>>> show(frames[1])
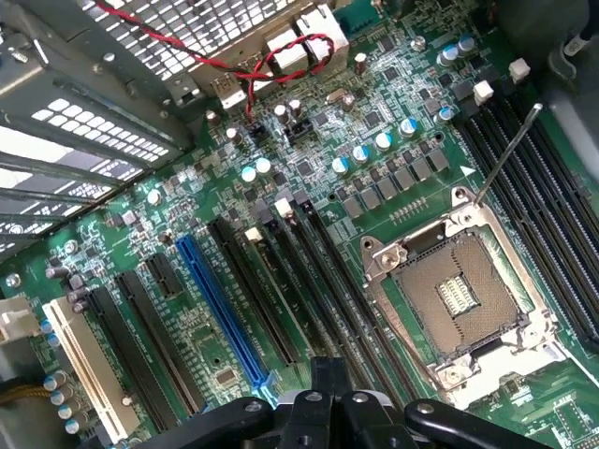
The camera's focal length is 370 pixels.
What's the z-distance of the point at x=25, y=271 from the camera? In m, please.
0.219 m
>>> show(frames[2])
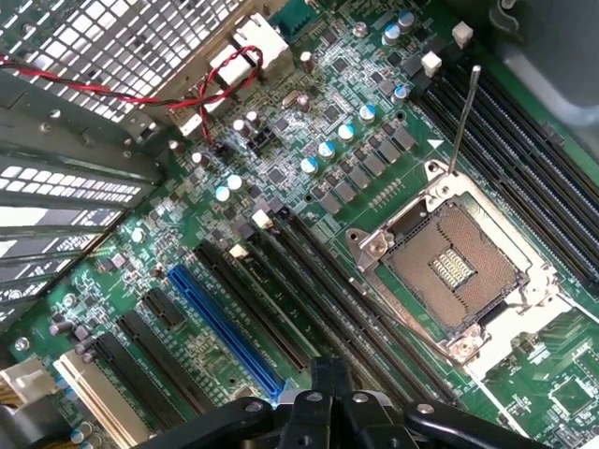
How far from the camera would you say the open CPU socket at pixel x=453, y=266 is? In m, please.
0.199 m
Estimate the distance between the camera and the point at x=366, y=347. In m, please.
0.204 m
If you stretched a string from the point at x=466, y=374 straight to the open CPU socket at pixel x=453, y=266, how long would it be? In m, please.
0.058 m
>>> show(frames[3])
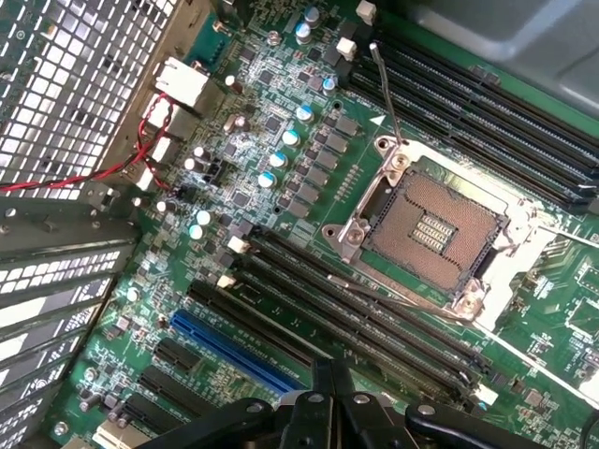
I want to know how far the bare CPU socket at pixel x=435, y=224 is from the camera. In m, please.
0.199 m
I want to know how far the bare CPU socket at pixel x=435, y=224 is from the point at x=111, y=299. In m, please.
0.197 m
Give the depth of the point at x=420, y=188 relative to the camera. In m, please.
0.199 m
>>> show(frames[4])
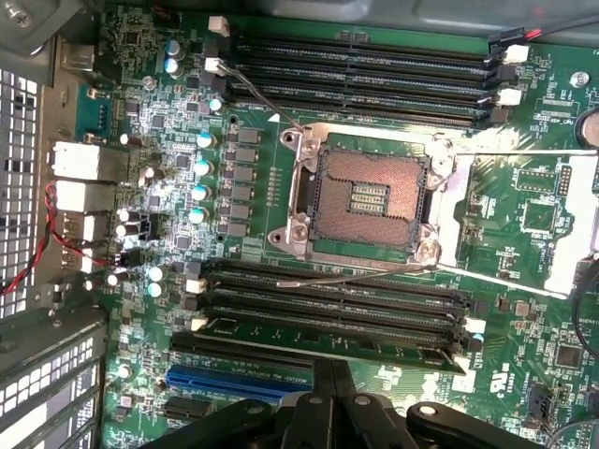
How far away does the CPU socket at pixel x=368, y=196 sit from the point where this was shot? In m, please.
0.203 m
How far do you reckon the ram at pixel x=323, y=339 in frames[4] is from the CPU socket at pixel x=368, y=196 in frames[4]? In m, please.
0.082 m
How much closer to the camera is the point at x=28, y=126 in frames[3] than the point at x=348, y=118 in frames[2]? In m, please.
0.067 m
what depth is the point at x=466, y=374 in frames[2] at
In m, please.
0.195 m
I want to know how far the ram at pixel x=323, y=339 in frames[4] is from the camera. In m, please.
0.200 m
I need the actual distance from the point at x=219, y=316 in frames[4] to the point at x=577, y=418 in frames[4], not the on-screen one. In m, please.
0.210 m
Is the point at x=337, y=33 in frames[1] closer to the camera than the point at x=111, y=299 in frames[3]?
Yes
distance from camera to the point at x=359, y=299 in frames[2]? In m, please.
0.201 m
